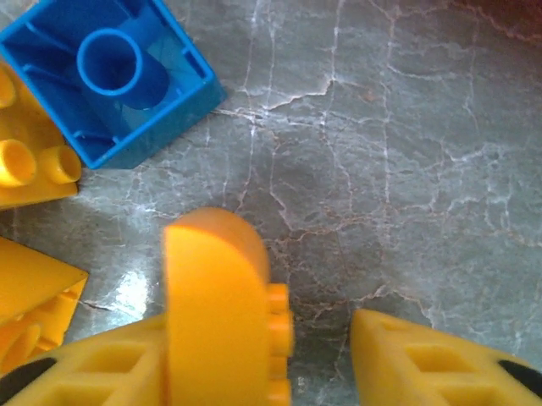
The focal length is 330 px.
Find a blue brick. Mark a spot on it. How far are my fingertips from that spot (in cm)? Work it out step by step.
Where the fingertips would meet: at (275, 324), depth ≈ 9.3 cm
Blue brick: at (117, 74), depth ≈ 7.7 cm
Forward = object depth - fingertip depth = 7.7 - 9.3 = -1.6 cm
Right of the fingertips ≈ -3.7 cm
Down from the fingertips ≈ -6.5 cm
Straight-line distance = √(forward² + right² + down²) = √((-1.6)² + (-3.7)² + (-6.5)²) = 7.6 cm
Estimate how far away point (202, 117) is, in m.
0.09
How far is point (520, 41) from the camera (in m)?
0.09
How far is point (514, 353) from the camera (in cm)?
9.4
